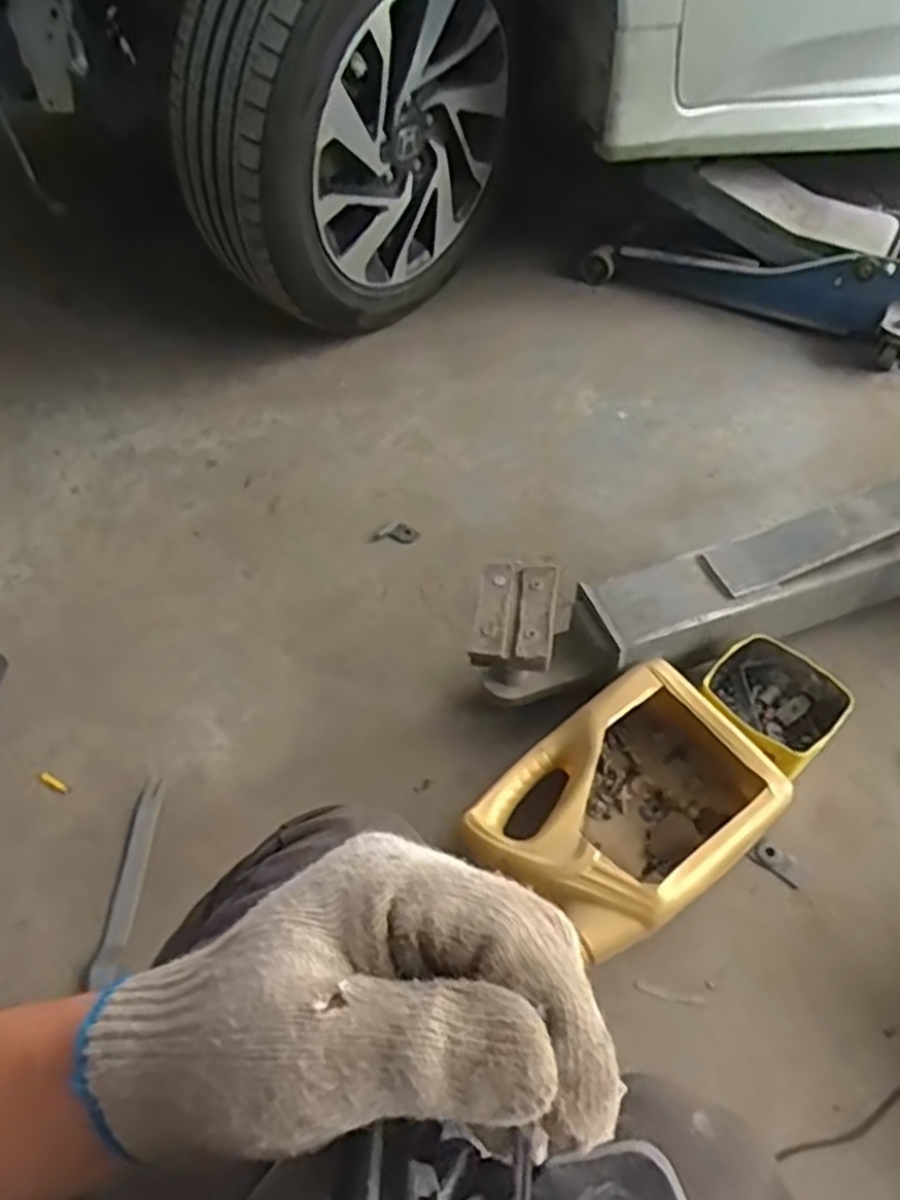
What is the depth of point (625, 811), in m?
0.741
